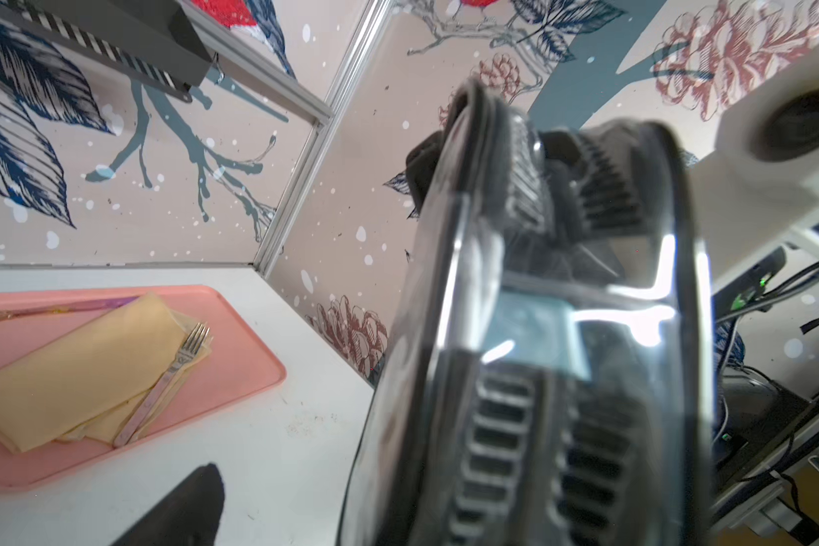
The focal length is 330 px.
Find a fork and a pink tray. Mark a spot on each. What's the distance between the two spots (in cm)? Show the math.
Fork: at (190, 348), depth ≈ 52.9 cm
Pink tray: at (35, 465), depth ≈ 31.9 cm
Gap across the image ≈ 7.9 cm
Depth gap = 52.9 - 31.9 = 21.0 cm
Distance = √(gap across the image² + depth gap²) = √(7.9² + 21.0²) = 22.4 cm
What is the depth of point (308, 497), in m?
0.45
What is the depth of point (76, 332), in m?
0.44
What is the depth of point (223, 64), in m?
0.58
